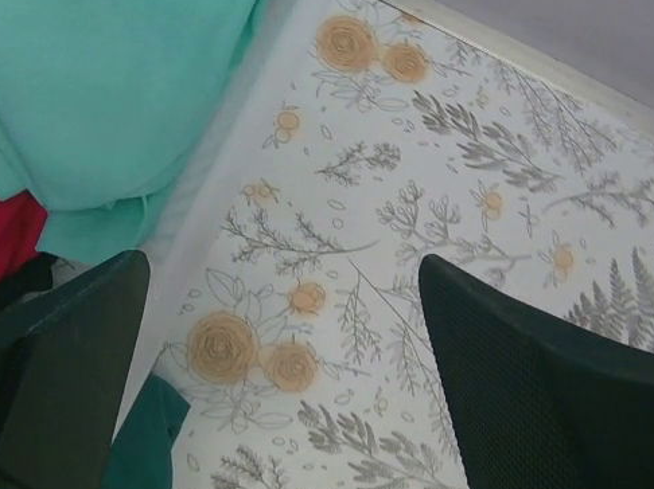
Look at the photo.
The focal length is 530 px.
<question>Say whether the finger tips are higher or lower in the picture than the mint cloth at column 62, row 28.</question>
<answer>lower</answer>
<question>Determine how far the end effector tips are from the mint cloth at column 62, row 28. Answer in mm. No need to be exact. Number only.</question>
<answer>147</answer>
